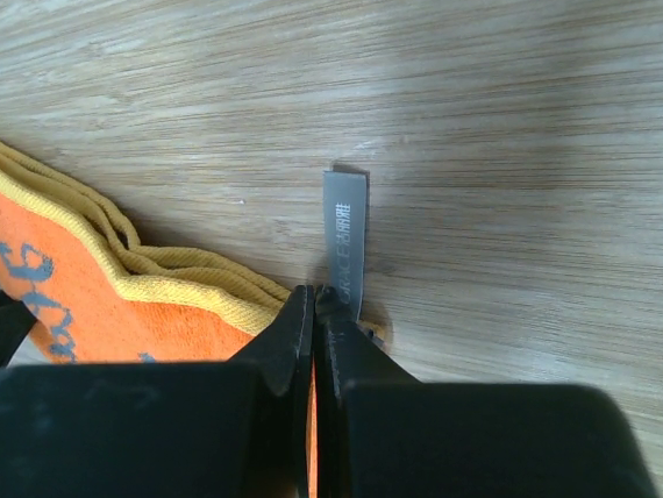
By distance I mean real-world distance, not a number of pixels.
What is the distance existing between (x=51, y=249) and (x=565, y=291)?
20.0 cm

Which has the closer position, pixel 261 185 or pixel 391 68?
pixel 391 68

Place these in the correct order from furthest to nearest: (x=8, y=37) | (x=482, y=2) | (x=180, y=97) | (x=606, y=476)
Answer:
(x=8, y=37), (x=180, y=97), (x=482, y=2), (x=606, y=476)

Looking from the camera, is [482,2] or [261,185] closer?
[482,2]

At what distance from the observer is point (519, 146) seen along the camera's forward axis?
0.099 metres

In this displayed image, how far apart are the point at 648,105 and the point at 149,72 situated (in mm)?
130

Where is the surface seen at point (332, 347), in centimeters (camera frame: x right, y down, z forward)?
(0.0, 2.0, 9.4)

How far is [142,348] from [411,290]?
131mm

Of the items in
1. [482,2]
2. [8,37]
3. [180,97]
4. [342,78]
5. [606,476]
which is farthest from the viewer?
[8,37]

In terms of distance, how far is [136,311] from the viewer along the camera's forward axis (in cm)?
18.5

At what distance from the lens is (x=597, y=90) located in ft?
0.286

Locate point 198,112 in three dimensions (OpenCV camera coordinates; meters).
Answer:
(-0.041, -0.042, 0.137)

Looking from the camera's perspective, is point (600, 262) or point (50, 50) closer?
point (600, 262)

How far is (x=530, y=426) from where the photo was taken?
0.032 metres

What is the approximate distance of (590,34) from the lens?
0.083 metres

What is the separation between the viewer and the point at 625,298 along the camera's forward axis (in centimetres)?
10.5

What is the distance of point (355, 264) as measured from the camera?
137mm

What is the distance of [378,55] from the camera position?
10.3 cm

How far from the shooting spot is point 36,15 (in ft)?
0.486

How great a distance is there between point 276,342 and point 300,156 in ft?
0.182

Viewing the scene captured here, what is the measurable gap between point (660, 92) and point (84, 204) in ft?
0.609

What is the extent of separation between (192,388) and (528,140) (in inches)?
3.52

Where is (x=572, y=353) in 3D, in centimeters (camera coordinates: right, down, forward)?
(6.3, 2.7, 11.9)
